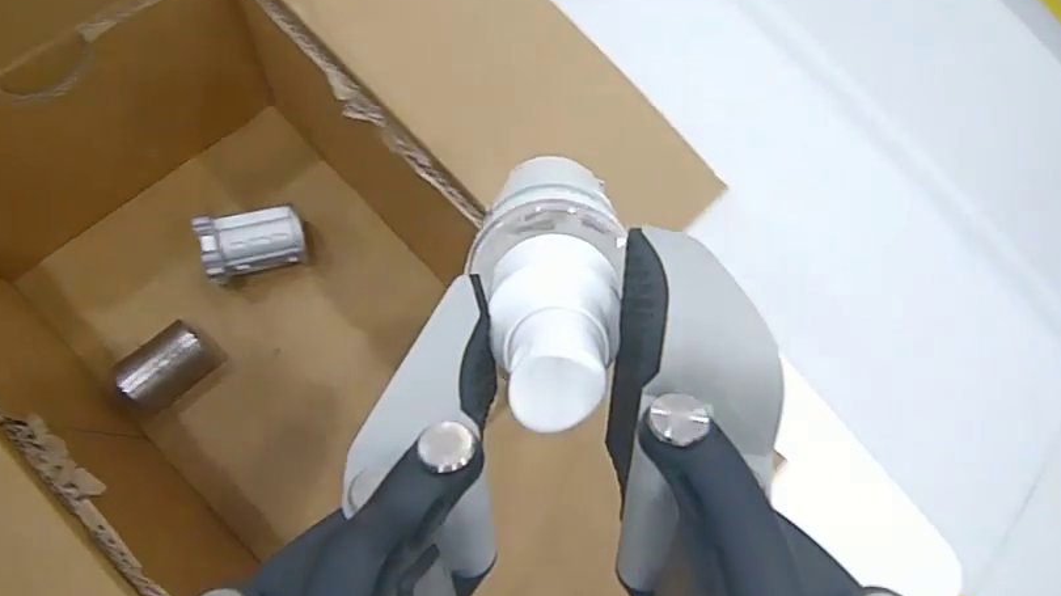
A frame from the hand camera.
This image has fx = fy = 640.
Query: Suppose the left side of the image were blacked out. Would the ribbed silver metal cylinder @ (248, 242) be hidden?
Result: yes
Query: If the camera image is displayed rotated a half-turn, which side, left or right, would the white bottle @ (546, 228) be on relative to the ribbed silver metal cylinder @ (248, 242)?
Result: left
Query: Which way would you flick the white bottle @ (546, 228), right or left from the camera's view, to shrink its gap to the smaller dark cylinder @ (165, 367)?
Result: left
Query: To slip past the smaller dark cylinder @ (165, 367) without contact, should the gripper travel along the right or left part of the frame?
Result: right
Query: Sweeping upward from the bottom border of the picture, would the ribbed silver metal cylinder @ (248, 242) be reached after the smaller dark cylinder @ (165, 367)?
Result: yes
